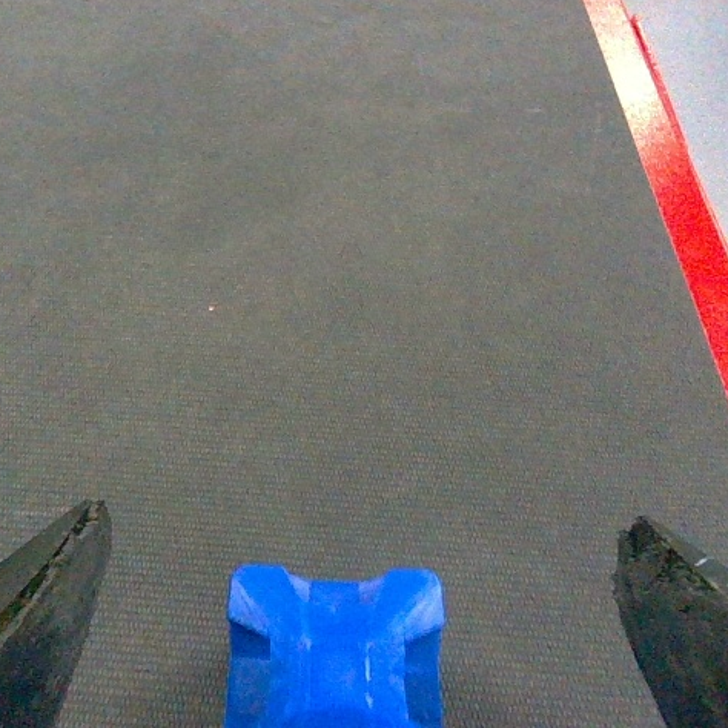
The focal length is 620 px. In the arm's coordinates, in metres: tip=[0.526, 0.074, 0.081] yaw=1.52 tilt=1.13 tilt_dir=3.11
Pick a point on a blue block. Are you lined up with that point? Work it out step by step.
Blue block: at (327, 655)
Spot straight below the gripper: (354, 570)
Gap right in the picture ≈ -0.006 m
Gap up in the picture ≈ -0.017 m
Picture right, in the arm's axes = (cos(yaw), sin(yaw)) = (cos(1.52), sin(1.52)) = (0.051, 0.999)
Picture up, in the arm's axes = (-sin(yaw), cos(yaw)) = (-0.999, 0.051)
Move = gap right × picture right + gap up × picture up = -0.006 × (0.051, 0.999) + (-0.017) × (-0.999, 0.051) = (0.017, -0.007) m
New position = tip + move = (0.526, 0.074) + (0.017, -0.007) = (0.543, 0.067) m
Length of the move = √(0.017² + (-0.007)²) = 0.018 m
Lined up (within 0.02 m)? 0.018 < 0.02, so yes
